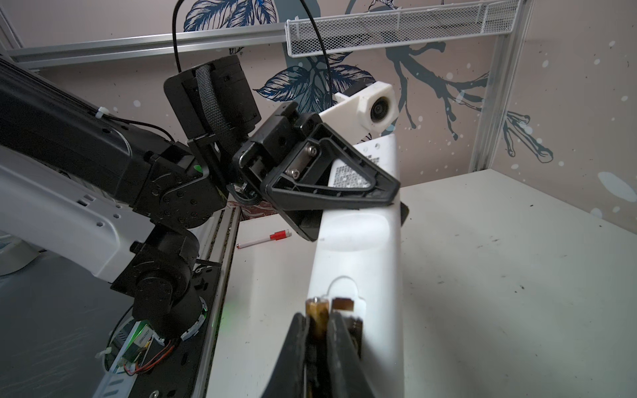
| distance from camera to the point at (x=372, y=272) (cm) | 10.9 |
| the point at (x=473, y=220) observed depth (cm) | 46.0 |
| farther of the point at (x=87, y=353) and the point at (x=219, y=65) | point at (x=87, y=353) |
